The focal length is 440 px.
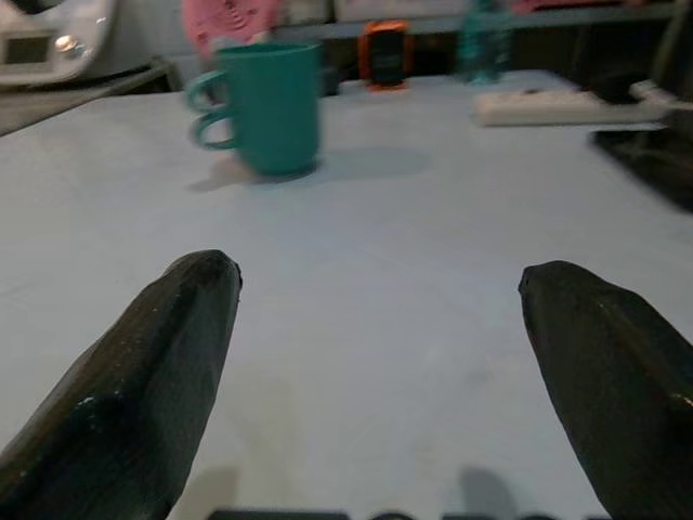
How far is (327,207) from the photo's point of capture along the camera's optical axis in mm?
319

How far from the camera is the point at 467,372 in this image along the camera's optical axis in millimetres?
176

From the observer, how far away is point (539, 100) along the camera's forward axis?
46.5 cm

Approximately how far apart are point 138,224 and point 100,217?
4.0 cm

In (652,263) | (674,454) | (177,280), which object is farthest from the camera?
(652,263)

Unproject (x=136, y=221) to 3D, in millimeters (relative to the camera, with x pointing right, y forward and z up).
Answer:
(-151, 319, 26)

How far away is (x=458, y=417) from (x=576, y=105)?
41.4 cm

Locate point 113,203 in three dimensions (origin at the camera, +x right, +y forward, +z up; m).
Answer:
(-0.186, 0.352, 0.043)

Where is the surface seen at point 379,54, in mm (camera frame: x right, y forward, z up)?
(48, 634, 290)

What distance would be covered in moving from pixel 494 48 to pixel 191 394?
0.695 metres

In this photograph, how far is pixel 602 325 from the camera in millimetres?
71

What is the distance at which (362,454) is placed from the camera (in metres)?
0.149

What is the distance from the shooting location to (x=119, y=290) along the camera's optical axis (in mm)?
242

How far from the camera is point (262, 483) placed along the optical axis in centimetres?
14.2

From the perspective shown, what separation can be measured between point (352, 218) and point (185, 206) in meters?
0.131

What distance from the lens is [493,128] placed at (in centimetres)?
46.2

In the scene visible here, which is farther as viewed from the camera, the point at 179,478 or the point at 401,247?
the point at 401,247

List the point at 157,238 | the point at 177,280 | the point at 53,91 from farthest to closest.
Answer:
the point at 53,91
the point at 157,238
the point at 177,280

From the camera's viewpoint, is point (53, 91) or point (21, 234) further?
point (53, 91)

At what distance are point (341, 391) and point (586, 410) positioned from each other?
0.108 meters

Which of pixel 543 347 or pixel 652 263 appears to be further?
pixel 652 263

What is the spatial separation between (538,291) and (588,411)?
0.026 m

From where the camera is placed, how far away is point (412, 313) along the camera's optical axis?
0.210m
